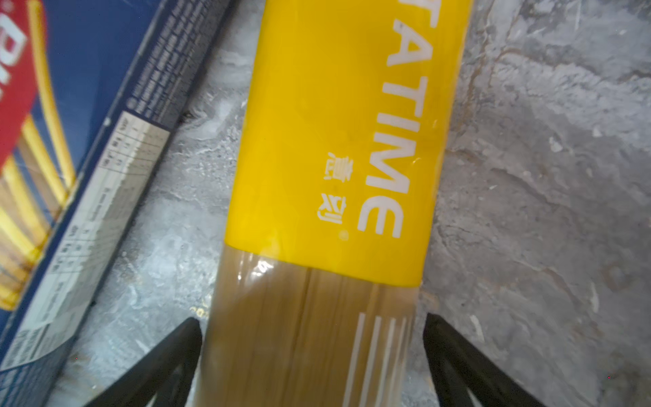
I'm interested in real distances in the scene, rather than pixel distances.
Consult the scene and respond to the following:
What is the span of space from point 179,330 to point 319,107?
9.2 centimetres

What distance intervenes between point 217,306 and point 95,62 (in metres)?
0.087

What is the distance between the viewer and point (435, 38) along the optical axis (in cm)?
8.1

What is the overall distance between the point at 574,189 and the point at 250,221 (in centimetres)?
14.7

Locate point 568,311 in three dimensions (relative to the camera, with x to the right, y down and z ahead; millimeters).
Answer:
(120, 48, 107)

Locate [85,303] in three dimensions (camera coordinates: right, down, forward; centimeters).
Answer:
(-10.2, 4.3, 10.2)

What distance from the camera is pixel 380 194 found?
8.0 cm

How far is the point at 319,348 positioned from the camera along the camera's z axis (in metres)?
0.079

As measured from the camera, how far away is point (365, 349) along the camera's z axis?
0.080 m

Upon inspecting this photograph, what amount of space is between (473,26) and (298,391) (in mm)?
162

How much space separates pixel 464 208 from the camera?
0.351 feet

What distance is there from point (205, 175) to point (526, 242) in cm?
15.5

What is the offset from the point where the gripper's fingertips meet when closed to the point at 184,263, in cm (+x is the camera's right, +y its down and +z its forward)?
(-6.2, -2.3, 1.5)

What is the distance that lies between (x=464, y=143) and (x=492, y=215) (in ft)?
0.113

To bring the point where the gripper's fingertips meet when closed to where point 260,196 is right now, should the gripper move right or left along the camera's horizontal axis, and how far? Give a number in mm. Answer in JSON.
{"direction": "left", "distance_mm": 19}

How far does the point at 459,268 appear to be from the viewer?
107mm

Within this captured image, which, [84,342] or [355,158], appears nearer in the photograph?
[355,158]

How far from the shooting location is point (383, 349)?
0.082m

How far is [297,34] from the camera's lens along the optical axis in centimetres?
7.9

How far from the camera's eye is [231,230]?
0.086 meters

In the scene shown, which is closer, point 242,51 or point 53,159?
point 53,159

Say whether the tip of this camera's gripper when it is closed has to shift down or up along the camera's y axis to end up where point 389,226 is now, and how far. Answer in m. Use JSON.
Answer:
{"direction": "up", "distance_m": 0.042}

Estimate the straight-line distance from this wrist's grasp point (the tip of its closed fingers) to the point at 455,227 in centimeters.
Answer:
7.8

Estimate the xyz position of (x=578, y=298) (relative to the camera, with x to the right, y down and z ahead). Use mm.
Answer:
(125, 43, 107)

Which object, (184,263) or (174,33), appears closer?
(174,33)
